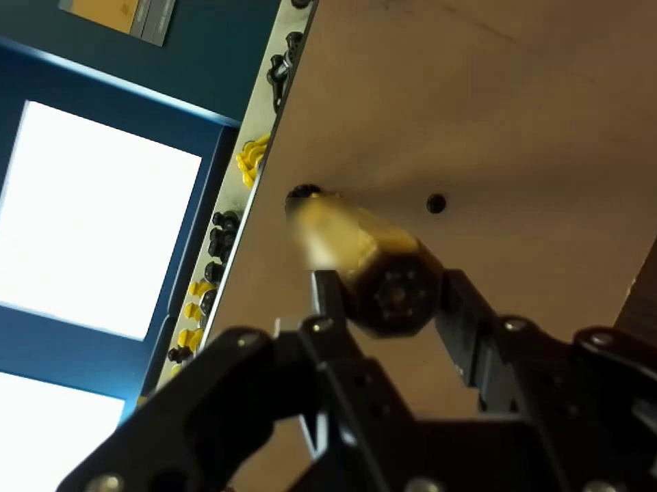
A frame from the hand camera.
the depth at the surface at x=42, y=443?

About 329.1 cm.

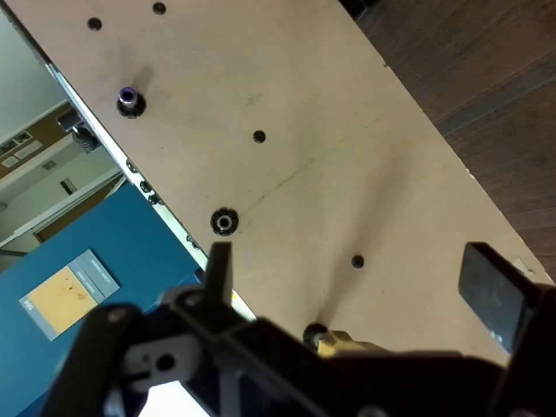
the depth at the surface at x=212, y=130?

About 43.6 cm.

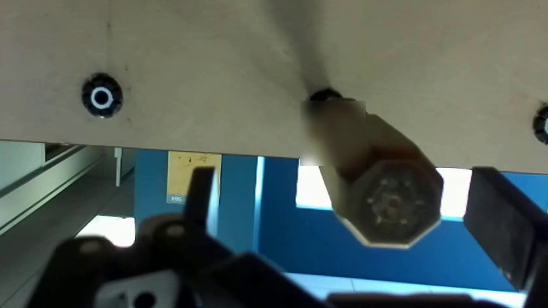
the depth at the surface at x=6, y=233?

About 344.1 cm.

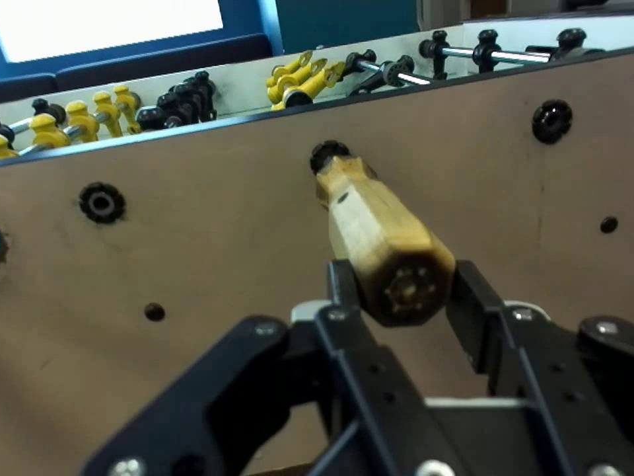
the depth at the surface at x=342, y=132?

About 30.6 cm.

